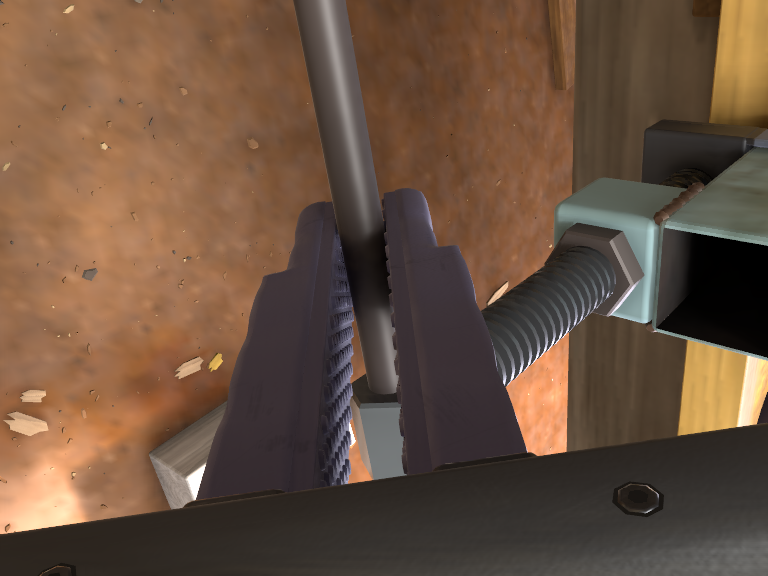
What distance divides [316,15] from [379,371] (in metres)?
0.09

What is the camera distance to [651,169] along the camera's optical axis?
35.6 centimetres

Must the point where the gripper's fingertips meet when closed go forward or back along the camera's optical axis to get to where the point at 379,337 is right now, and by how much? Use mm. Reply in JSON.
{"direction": "back", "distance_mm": 19}

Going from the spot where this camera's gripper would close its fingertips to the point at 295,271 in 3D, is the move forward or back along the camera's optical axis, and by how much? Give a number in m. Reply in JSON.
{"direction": "back", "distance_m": 0.047}

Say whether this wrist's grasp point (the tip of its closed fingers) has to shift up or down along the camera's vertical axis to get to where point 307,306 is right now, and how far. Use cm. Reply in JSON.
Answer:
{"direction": "down", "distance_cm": 1.9}

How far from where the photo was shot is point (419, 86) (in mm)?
1389

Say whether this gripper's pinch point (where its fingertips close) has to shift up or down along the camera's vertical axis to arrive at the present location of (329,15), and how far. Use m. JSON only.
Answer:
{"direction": "up", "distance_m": 0.044}

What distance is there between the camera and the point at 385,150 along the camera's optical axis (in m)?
1.35

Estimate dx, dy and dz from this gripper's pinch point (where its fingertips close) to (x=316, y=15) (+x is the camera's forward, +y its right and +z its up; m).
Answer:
(-0.049, -0.010, 0.044)

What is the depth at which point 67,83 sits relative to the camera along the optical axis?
2.913 feet

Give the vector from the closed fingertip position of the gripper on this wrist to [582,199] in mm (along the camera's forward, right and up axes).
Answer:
(80, 83, 20)

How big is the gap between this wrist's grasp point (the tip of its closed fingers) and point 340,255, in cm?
3.1

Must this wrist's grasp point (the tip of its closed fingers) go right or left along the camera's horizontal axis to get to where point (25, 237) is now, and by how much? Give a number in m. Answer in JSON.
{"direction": "left", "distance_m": 0.432}

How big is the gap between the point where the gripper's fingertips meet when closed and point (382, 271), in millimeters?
27

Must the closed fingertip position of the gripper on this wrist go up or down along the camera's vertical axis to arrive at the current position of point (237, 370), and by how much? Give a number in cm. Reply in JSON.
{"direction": "down", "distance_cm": 2.9}

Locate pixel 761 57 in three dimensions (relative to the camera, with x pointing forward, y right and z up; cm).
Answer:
(35.3, 18.2, 11.1)

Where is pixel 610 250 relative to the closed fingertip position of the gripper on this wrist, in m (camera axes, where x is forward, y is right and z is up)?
(0.059, 0.087, -0.001)

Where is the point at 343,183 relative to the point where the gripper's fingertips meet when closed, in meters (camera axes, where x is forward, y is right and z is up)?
(-0.035, -0.005, 0.010)
